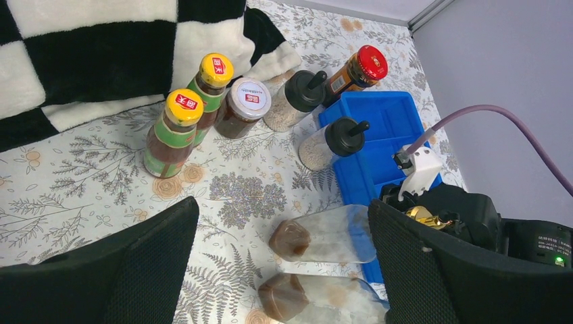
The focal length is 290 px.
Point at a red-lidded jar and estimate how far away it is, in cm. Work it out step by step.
Location: (363, 71)
Opposite edges: (323, 104), (382, 54)
Size in pixels = √((382 − 323)² + (104 − 54)²) = 77 px
Real size ≈ 13.9 cm
Depth = focal length × real size ÷ size in pixels = 290 × 13.9 ÷ 77 = 52.4 cm
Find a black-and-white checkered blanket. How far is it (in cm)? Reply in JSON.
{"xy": [98, 54], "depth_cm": 30.9}
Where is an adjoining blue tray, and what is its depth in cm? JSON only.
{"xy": [367, 170], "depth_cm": 49.0}
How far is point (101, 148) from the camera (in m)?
0.385
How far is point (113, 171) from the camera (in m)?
0.385
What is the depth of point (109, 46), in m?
0.310
